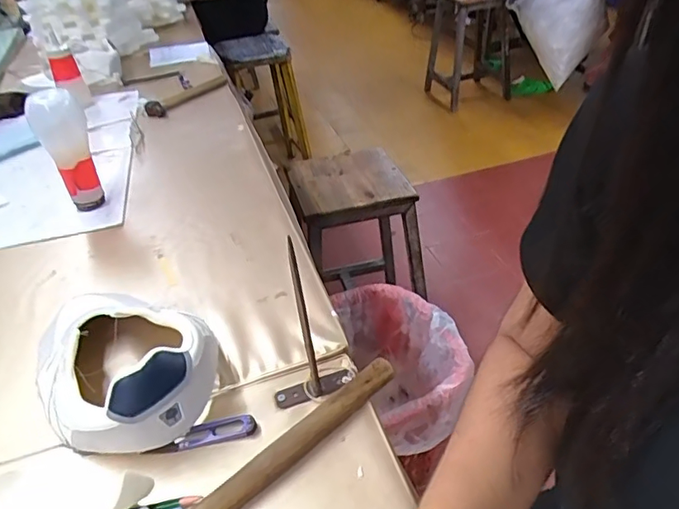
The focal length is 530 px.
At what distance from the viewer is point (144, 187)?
86.8 cm

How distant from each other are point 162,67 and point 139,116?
28.6cm

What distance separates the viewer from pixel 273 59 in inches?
72.68

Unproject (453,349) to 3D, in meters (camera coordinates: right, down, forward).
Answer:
(0.215, 0.181, 1.000)

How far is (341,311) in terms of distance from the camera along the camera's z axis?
1.136 meters

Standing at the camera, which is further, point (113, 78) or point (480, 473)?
point (113, 78)

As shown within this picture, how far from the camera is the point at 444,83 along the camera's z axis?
274.7cm

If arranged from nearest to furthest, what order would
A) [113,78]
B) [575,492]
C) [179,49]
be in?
[575,492]
[113,78]
[179,49]

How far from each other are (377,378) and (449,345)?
549mm

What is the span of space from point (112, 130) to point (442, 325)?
758mm

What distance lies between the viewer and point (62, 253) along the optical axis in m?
0.716

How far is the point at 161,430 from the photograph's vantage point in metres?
0.462

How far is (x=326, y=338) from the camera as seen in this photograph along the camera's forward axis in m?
0.546

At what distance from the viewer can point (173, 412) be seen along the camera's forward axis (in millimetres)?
460

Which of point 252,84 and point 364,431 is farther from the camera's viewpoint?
point 252,84

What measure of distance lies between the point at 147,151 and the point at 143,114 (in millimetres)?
128

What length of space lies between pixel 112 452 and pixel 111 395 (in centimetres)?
7.1

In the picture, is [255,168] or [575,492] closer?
[575,492]

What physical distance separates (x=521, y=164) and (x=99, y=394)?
1.987 m

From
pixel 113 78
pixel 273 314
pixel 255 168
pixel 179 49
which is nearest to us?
pixel 273 314

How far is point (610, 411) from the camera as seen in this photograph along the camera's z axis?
22.6 centimetres

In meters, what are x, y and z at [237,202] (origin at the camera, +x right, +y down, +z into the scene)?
(-0.157, -0.081, 0.811)

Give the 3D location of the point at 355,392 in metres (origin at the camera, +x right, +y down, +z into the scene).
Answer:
(0.015, 0.126, 0.480)
